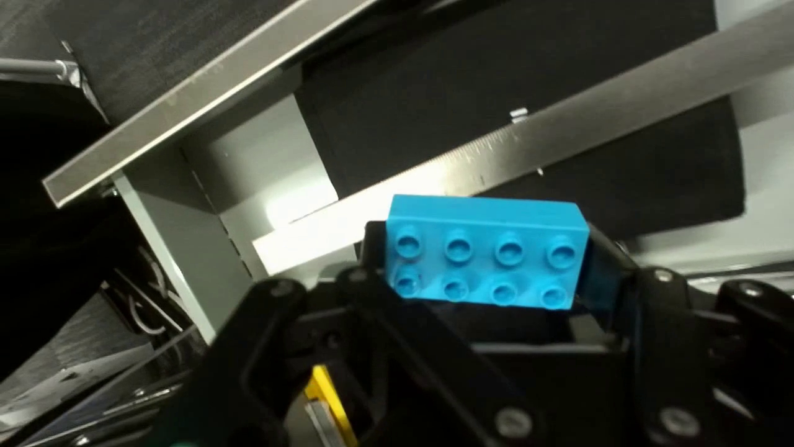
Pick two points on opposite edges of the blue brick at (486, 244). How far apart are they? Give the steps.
True span ≈ 3.6 cm
Endpoints: (483, 303), (489, 198)
Span in the image = √((489 − 483)² + (303 − 198)²) = 105 px
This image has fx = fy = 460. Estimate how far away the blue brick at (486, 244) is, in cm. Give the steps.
Distance from the camera = focal length × true span / span in the image = 460 × 3.6 / 105 = 15.8 cm
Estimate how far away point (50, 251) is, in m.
1.142
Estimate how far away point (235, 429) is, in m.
0.074
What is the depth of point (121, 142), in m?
0.272
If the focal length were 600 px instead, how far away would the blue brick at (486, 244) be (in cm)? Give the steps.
Distance from the camera = focal length × true span / span in the image = 600 × 3.6 / 105 = 20.6 cm
